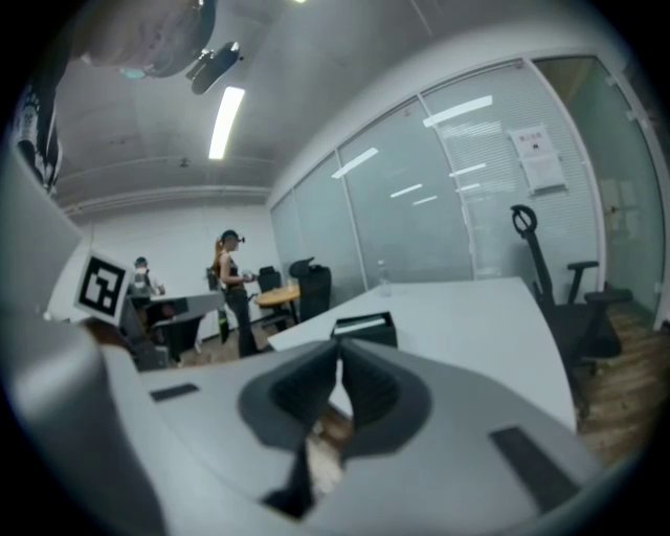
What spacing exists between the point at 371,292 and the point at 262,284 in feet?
8.803

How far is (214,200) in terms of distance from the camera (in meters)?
2.654

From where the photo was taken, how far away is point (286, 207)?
272.7 cm

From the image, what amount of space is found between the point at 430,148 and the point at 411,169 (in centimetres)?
24.0

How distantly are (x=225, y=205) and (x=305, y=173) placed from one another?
2031 mm

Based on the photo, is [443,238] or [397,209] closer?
[443,238]

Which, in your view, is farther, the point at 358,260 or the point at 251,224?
the point at 251,224

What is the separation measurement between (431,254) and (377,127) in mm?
1366

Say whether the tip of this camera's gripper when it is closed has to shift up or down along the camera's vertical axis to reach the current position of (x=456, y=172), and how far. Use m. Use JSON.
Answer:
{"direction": "up", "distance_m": 0.758}

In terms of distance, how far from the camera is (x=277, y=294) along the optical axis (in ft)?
6.127

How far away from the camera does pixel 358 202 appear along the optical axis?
1.635 m

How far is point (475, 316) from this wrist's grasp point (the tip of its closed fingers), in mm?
631

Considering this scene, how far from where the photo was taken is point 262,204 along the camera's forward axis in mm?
3306

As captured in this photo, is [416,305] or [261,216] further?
[261,216]

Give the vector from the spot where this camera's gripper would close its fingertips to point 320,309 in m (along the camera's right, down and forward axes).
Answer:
(-0.140, 0.277, 1.032)

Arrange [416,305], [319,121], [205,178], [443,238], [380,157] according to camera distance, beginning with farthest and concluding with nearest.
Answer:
[205,178]
[319,121]
[380,157]
[443,238]
[416,305]

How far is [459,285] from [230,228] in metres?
3.722

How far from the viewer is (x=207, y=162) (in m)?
2.148

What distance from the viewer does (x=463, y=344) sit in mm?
356

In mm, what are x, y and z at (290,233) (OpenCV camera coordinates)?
(-913, -565, 2767)

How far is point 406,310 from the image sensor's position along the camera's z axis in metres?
0.701

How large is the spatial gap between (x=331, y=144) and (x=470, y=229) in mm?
1848

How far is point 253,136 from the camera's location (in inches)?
81.67

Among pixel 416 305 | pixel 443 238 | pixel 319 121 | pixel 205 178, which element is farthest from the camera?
pixel 205 178

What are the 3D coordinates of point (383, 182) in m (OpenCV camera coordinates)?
(0.413, -0.790, 1.385)

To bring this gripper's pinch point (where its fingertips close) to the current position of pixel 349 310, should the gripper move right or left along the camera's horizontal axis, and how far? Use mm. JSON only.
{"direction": "right", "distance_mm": 56}

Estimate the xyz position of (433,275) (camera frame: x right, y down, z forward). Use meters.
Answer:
(0.795, 0.094, 1.229)
